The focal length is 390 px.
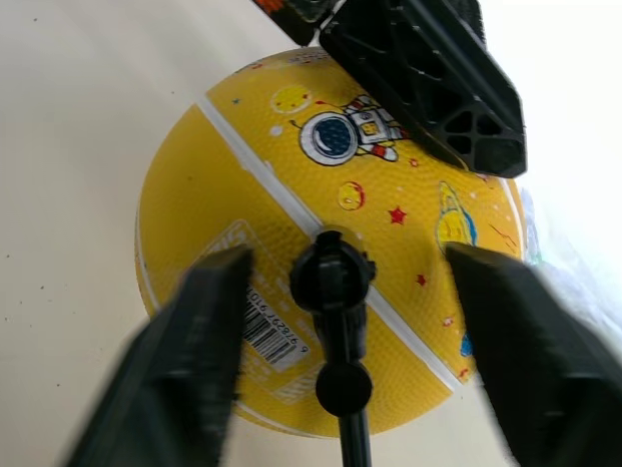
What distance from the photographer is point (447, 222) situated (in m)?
0.111

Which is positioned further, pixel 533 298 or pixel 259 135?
pixel 259 135

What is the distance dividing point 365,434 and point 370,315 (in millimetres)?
29

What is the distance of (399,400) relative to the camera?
0.114 meters

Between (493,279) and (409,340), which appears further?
(409,340)

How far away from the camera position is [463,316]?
0.094 metres

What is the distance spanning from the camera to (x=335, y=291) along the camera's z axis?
0.296ft

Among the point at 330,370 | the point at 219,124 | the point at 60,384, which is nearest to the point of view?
the point at 330,370

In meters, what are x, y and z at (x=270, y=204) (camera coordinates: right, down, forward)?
(-0.011, -0.008, 0.105)

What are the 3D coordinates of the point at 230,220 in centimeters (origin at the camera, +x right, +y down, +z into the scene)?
(-2.2, -0.3, 10.9)

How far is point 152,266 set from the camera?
124 mm

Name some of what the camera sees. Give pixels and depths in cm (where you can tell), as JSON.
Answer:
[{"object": "needle", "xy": [333, 279]}, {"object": "black hose", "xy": [352, 435], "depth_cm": 9.5}]

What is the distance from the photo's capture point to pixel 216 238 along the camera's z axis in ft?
0.364

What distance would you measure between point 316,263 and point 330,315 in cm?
1.3

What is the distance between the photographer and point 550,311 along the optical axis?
0.224 feet

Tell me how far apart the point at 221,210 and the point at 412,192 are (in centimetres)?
5.3

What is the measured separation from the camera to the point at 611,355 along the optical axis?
0.063 metres

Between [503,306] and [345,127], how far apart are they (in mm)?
63
